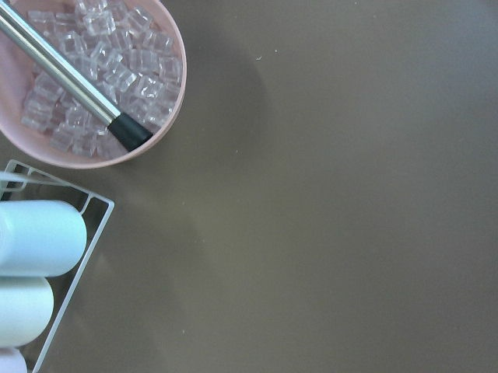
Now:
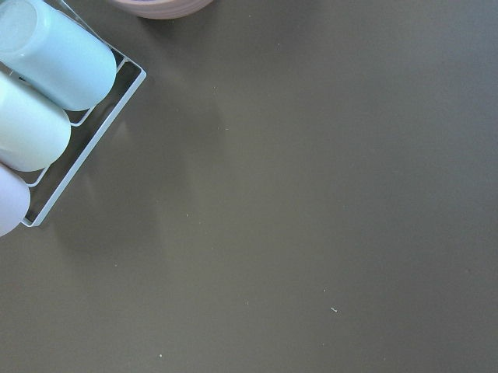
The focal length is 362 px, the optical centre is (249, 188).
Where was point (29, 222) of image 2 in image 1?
[30, 370]
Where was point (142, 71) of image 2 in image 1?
[109, 203]
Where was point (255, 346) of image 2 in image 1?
out of view
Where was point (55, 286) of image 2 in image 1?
out of view
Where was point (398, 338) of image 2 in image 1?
out of view
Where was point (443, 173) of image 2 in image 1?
[412, 242]
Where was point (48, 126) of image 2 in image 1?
[32, 305]
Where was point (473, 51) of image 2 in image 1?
[416, 123]
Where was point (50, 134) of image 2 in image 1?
[35, 311]
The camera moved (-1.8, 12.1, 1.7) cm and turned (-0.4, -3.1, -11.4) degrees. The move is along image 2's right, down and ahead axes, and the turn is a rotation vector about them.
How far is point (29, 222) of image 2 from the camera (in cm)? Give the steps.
In image 1: (30, 370)
Lens distortion: small
Corrected for the turn = (30, 370) rotated by (0.4, 3.1, 11.4) degrees = (27, 318)
Disparity in y = 318 - 222 = 96 px
Pixels from centre = 318 - 188 = 130 px
Depth = (focal length * move down - pixels from centre * move ahead) / disparity = (362 * 12.1 - 130 * 1.7) / 96 = (4380.2 - 221) / 96 = 4159.2 / 96 = 43.3 cm
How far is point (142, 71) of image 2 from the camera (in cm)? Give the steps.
In image 1: (109, 203)
Lens distortion: small
Corrected for the turn = (109, 203) rotated by (0.4, 3.1, 11.4) degrees = (131, 175)
Disparity in y = 175 - 71 = 104 px
Pixels from centre = 175 - 188 = -13 px
Depth = (focal length * move down - pixels from centre * move ahead) / disparity = (362 * 12.1 - (-13) * 1.7) / 104 = (4380.2 - (-22.1)) / 104 = 4402.3 / 104 = 42.3 cm
